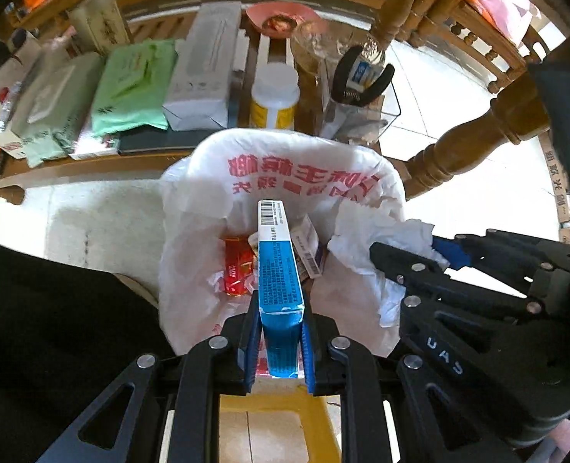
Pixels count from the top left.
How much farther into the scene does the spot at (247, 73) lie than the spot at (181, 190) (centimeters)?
9cm
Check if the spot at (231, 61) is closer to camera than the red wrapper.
yep
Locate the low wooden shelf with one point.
(89, 167)
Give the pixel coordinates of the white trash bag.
(282, 179)
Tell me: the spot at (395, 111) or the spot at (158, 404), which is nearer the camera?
the spot at (158, 404)
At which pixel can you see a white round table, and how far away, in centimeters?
not in view
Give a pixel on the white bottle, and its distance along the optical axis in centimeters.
(274, 98), 20cm
